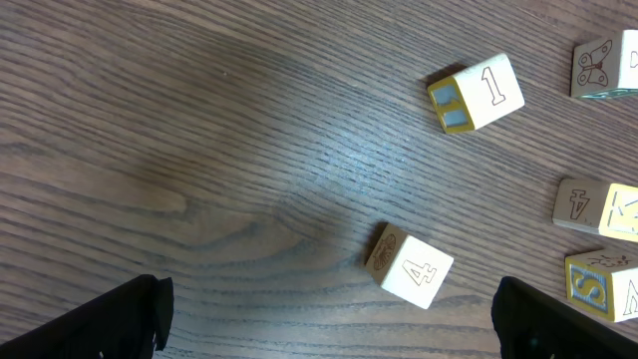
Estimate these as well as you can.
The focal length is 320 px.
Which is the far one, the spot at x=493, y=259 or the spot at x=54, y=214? spot at x=493, y=259
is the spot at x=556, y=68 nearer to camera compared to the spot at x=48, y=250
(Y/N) N.
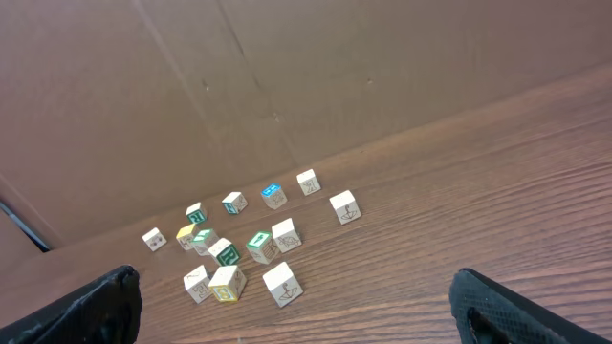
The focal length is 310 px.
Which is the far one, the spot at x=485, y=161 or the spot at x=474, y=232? spot at x=485, y=161
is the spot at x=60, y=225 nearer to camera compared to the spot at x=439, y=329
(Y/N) N.
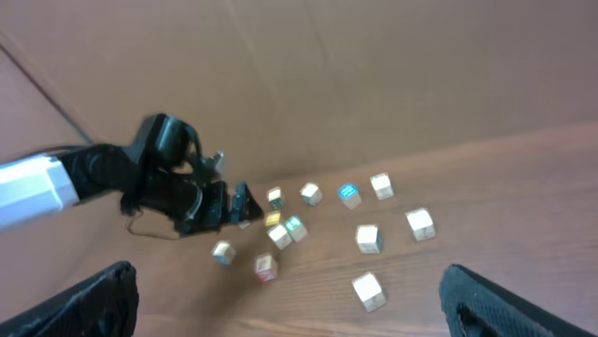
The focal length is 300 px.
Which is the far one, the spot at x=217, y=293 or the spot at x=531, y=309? spot at x=217, y=293
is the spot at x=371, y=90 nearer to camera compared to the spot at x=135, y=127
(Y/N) Y.
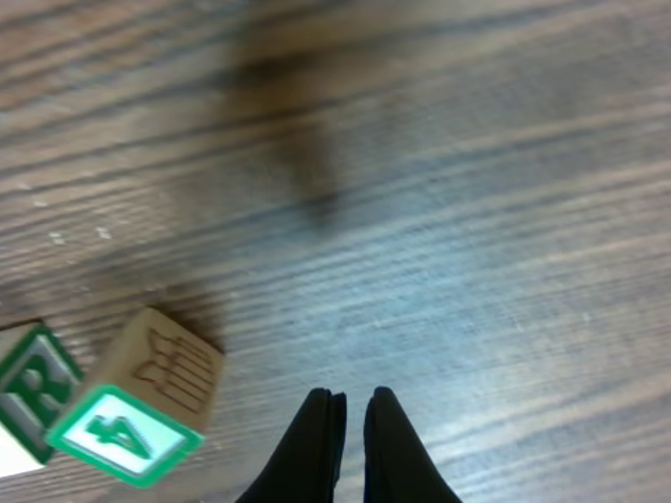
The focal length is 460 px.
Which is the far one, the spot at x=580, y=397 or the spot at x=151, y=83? spot at x=580, y=397
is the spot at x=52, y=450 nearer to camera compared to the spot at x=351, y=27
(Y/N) N.
